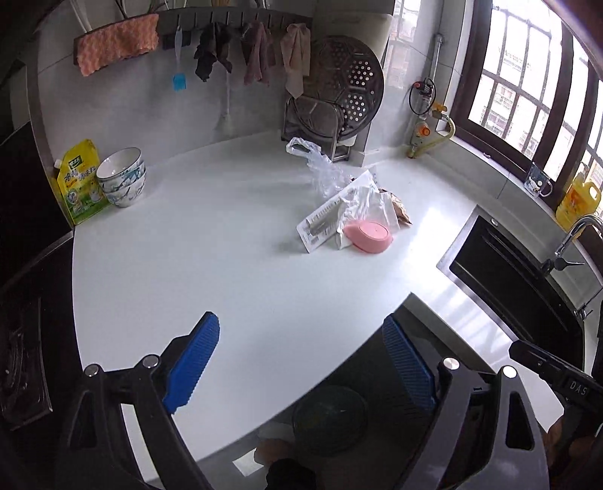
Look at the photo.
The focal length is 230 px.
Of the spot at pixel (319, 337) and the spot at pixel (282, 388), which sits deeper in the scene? the spot at pixel (319, 337)
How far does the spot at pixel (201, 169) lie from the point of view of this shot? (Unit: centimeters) 52.2 cm
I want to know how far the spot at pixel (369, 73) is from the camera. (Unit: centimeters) 40.2 cm
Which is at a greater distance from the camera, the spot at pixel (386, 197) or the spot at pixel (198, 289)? the spot at pixel (386, 197)
